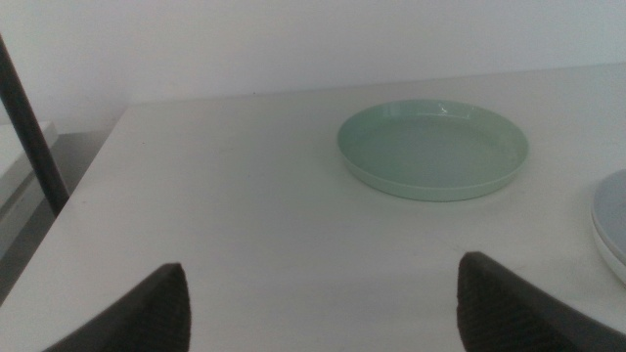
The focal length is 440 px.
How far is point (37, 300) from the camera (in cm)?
32.3
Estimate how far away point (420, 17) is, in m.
0.59
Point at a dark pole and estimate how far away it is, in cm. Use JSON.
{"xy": [18, 108], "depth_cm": 38.1}
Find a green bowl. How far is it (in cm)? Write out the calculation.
Location: (435, 151)
Opposite edges: (340, 150), (527, 150)
Size in the image = 527 − 340 = 187 px
Actual size ≈ 18.3 cm
Depth = focal length × actual size ÷ size in the image = 440 × 18.3 ÷ 187 = 43.1 cm
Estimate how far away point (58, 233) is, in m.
0.39
